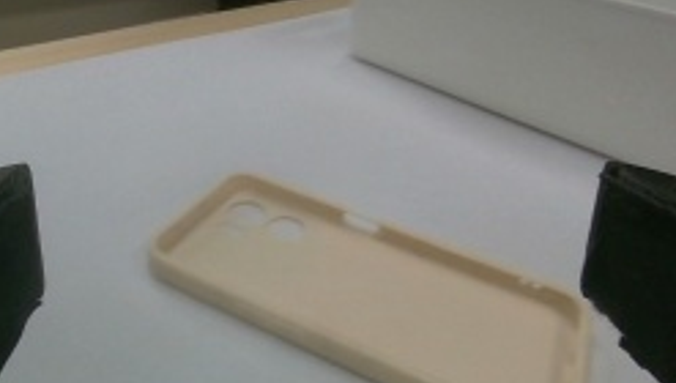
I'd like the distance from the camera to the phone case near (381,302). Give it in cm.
25.2 cm
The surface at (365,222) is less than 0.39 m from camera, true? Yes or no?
yes
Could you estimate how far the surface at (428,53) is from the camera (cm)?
43.5 cm
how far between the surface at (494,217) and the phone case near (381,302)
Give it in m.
0.098 m
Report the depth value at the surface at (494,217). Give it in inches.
12.7 in
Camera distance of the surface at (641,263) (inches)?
3.5 in
